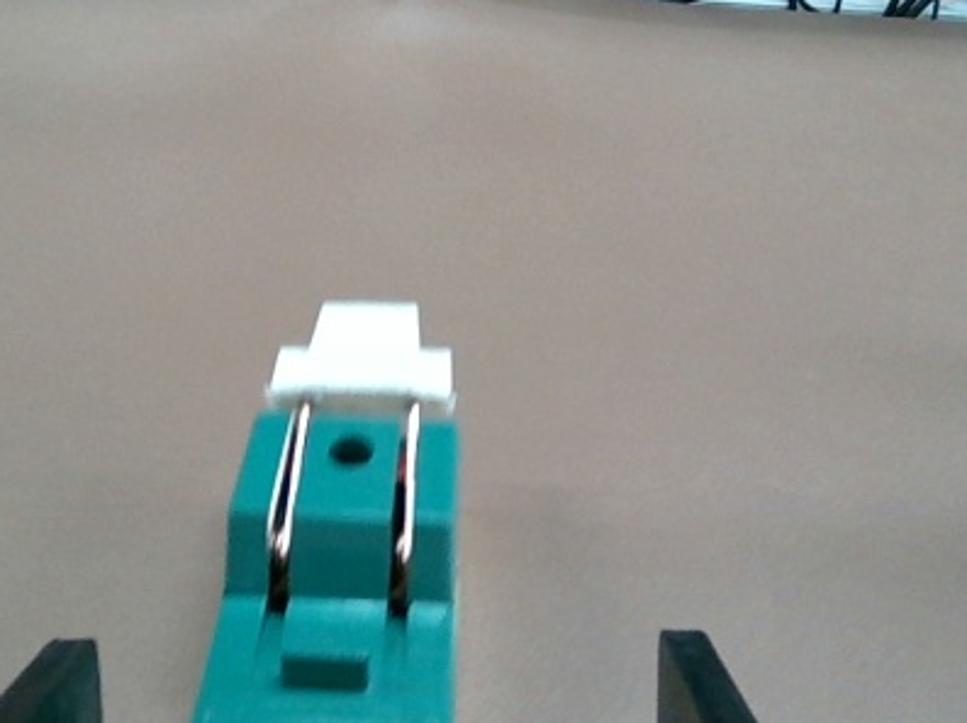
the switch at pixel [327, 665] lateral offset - left 0.3 inches
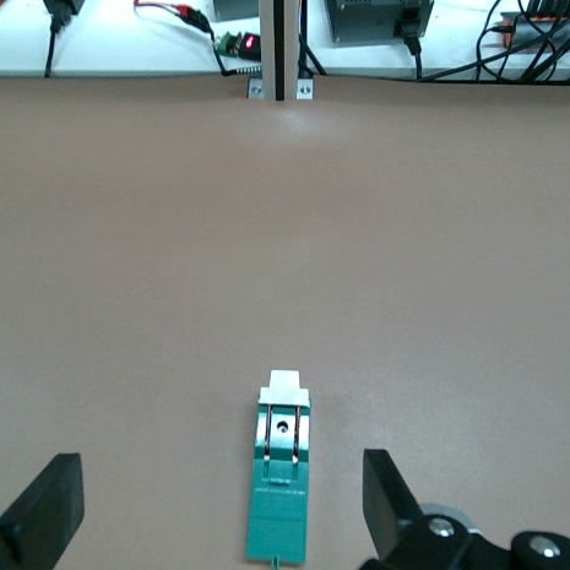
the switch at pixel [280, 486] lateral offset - right 1.1 inches
